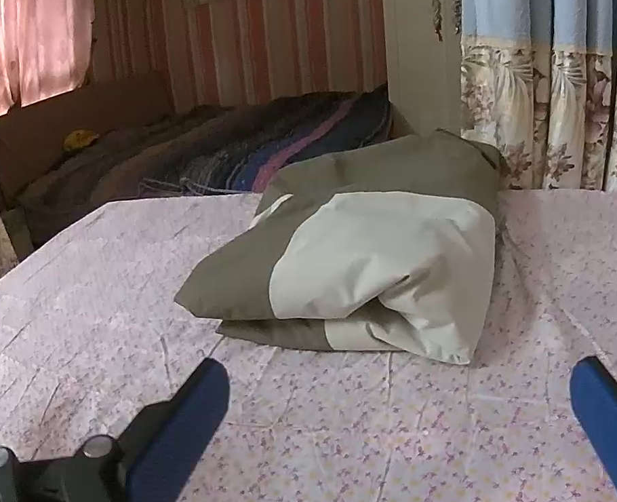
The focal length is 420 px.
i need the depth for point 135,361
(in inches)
15.4 in
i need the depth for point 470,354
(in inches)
11.9 in
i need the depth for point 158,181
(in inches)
70.0 in
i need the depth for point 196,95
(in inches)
145.5 in
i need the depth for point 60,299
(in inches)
20.8 in
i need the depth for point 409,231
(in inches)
13.3 in
